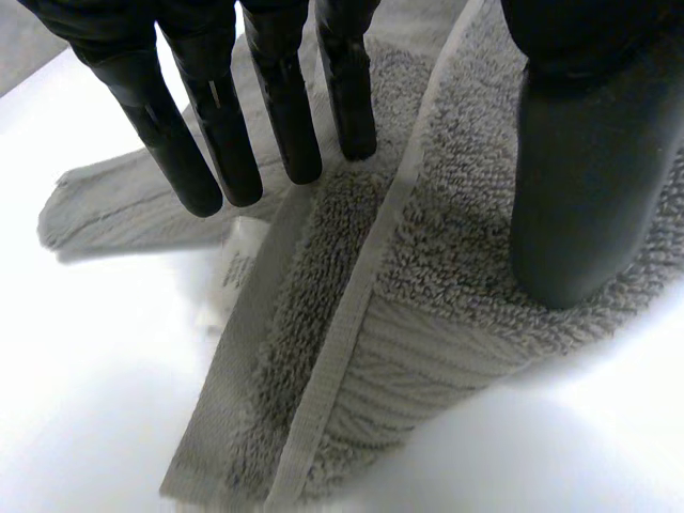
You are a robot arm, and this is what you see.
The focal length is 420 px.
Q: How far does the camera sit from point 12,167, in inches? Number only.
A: 14.6
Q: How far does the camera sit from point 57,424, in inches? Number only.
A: 7.4
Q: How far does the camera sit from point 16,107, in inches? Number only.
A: 18.0
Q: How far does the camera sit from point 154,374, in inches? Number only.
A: 7.4
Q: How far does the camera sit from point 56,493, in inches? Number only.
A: 6.7
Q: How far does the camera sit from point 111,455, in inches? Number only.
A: 6.8
